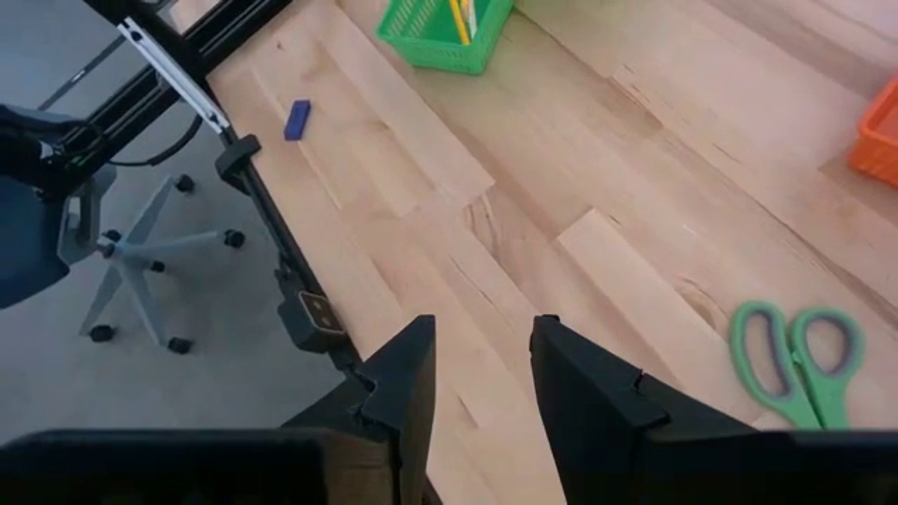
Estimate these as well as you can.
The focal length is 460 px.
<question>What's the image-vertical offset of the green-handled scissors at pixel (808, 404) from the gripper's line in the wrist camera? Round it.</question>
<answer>Target offset 14cm down.</answer>
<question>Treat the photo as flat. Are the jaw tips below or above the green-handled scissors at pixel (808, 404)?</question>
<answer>The jaw tips appear above the green-handled scissors at pixel (808, 404) in the photo.</answer>
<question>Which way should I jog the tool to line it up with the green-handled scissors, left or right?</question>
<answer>Hmm, right.</answer>
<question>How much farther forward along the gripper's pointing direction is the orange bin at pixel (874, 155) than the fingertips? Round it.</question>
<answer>About 21cm, forward only.</answer>
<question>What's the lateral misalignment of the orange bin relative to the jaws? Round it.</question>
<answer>27cm right or so.</answer>
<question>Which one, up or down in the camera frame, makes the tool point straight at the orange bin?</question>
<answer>Up, in the camera frame.</answer>
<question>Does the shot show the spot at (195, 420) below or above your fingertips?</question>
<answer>The spot at (195, 420) appears below the fingertips in the shot.</answer>
